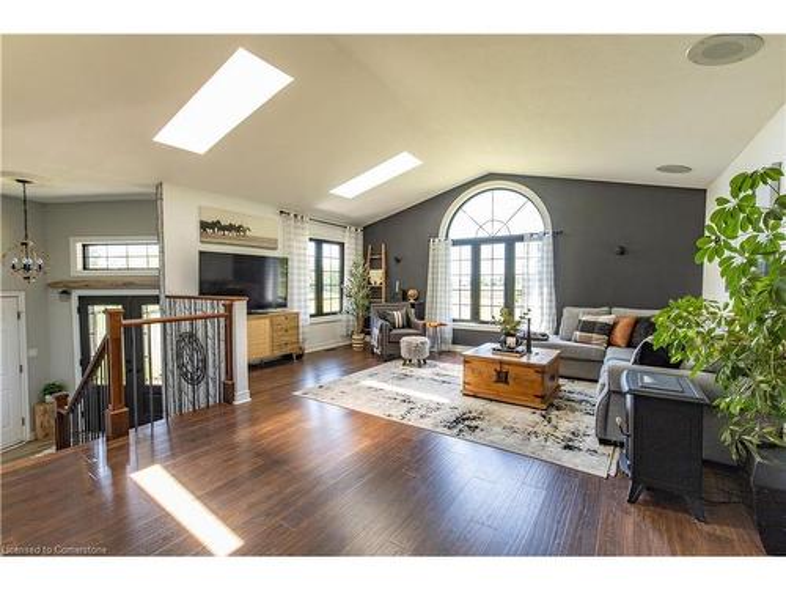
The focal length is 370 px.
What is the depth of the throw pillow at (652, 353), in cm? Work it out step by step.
Opposite edges: (631, 358), (680, 364)
Real size ~ 38.5 cm
Apparent size = sqrt((680 - 631)**2 + (364 - 358)**2) = 49 px
Distance from the camera = focal length * real size / apparent size = 370 * 38.5 / 49 = 290.7 cm
